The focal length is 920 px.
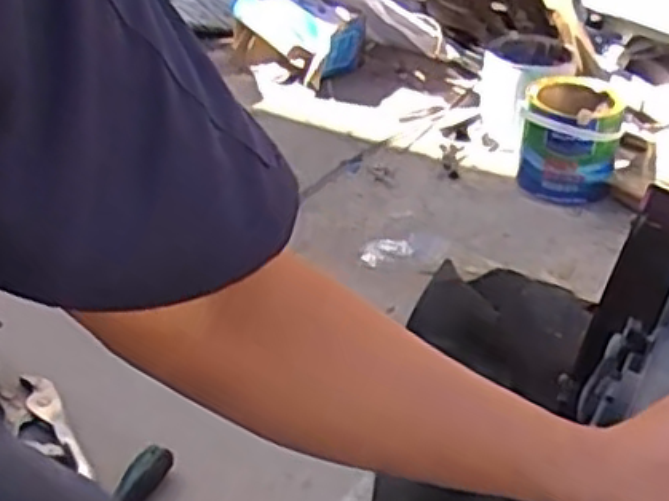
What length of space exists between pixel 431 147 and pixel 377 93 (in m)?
0.231

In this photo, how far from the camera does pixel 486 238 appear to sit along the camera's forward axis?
1.321 metres

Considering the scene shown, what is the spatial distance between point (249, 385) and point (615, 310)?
411 millimetres

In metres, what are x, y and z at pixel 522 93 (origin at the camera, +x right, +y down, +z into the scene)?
(0.294, -0.245, 1.420)

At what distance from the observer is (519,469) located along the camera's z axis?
1.536 feet

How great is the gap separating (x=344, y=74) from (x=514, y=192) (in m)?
0.504

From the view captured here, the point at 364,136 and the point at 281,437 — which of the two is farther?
the point at 364,136

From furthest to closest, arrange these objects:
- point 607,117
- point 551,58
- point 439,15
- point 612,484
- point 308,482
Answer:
point 439,15 > point 551,58 > point 607,117 > point 308,482 > point 612,484

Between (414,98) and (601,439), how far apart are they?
4.362 feet

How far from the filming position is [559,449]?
464 millimetres

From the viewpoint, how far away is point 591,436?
46.3 cm

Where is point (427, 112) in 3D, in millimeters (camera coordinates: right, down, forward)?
(170, -254, 1683)

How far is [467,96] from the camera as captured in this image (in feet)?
5.583

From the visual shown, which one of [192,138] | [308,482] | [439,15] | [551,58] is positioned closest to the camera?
[192,138]

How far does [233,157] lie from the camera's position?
1.129 ft

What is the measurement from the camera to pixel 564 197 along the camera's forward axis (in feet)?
4.553

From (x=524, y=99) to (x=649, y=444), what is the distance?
102.7 cm

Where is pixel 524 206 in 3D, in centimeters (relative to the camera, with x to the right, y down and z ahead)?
(29.1, -6.7, 139.4)

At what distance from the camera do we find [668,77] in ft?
5.348

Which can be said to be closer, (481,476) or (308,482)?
(481,476)

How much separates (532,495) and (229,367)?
0.171 meters

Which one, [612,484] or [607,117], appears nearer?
[612,484]

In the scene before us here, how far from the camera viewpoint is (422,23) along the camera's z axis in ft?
5.735
